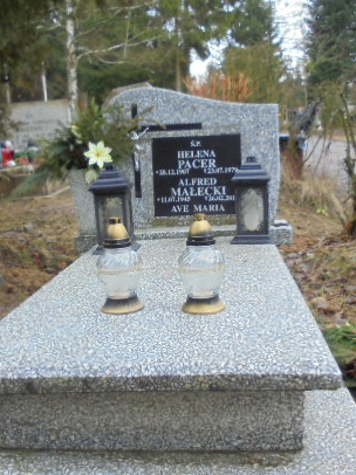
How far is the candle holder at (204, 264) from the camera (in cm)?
154.7
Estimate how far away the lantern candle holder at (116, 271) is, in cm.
160.0
